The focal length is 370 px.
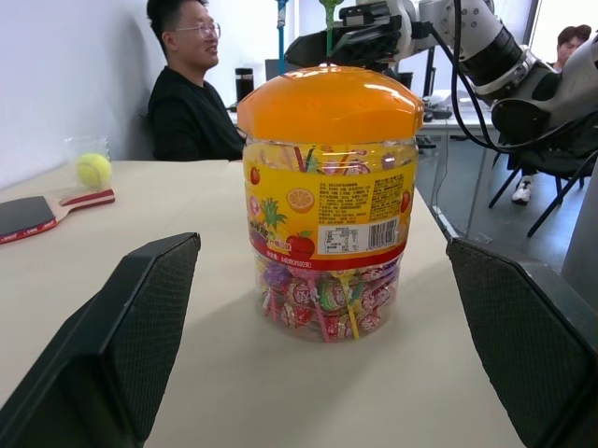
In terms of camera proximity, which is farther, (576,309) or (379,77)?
(379,77)

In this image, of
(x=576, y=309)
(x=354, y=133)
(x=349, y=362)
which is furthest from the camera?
(x=349, y=362)

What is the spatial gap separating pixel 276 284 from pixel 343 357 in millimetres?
72

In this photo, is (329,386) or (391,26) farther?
(391,26)

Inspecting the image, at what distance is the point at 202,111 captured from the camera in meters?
1.038

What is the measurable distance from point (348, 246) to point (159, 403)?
0.595ft

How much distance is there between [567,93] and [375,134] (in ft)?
0.936

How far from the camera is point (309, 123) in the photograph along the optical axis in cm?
21.2

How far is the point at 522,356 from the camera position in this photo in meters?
0.069

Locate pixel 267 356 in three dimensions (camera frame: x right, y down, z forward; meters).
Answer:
(-0.023, 0.097, 0.271)

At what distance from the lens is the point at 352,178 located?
22.3cm

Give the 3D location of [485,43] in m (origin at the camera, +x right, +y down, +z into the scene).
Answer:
(0.191, -0.186, 0.377)

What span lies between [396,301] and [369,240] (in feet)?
0.349

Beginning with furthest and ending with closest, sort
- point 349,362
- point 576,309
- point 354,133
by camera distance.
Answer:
1. point 349,362
2. point 354,133
3. point 576,309

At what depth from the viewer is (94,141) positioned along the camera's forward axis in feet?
2.027

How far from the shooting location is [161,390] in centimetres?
7.4

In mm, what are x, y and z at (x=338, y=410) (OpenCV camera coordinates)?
(24, 116, 227)

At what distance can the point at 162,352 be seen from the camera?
75 mm

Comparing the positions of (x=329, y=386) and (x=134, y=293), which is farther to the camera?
(x=329, y=386)

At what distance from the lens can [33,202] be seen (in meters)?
0.544

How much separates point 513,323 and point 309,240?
0.176 m

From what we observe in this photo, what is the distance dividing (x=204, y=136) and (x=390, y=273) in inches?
35.35

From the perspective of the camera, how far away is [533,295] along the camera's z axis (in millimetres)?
67
